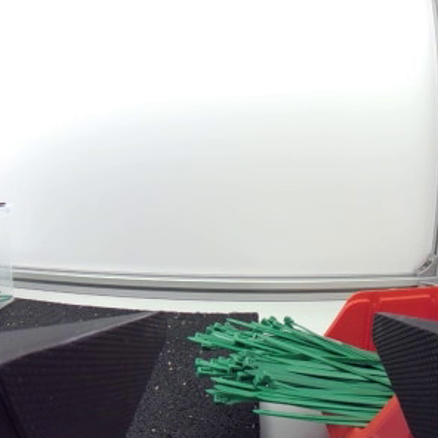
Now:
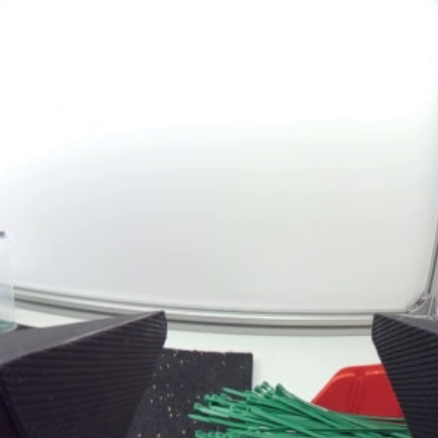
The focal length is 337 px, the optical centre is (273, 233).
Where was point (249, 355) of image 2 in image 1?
[254, 315]
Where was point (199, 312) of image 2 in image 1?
[201, 280]
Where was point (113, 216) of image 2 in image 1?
[114, 186]
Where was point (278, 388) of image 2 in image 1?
[287, 321]
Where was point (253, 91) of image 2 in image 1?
[250, 58]
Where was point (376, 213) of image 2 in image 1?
[376, 173]
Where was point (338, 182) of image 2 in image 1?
[336, 142]
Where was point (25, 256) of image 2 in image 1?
[26, 235]
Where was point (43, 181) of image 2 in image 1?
[45, 156]
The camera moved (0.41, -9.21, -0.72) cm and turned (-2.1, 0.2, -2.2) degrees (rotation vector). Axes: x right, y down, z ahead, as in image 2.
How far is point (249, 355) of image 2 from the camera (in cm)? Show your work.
Match in image 1: (254, 315)
Lens distortion: too large to triangulate
Depth by eye ≈ 52.3 cm
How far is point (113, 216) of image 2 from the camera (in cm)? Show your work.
Match in image 1: (114, 186)
Lens distortion: too large to triangulate
Depth by eye ≈ 59.9 cm
